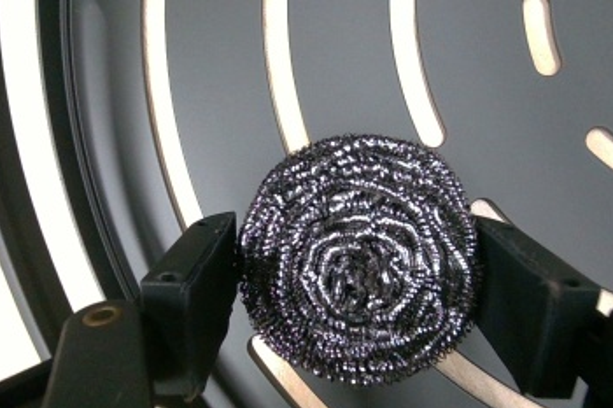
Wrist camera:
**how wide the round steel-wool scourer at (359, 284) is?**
Approximately 4.5cm.

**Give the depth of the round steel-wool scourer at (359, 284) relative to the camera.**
Approximately 6.9cm.

